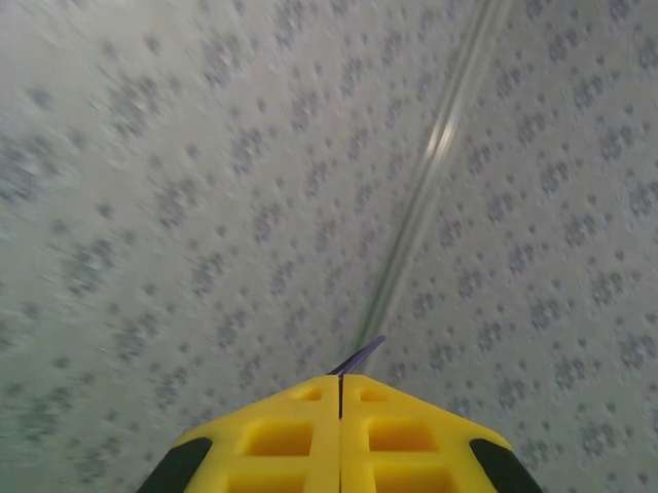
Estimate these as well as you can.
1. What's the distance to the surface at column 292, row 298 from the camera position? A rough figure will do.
54 centimetres
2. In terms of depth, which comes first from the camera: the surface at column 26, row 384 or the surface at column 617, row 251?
the surface at column 26, row 384
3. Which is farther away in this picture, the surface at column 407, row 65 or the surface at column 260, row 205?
the surface at column 407, row 65
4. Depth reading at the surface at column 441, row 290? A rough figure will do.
67 centimetres
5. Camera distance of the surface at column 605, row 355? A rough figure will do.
54 centimetres
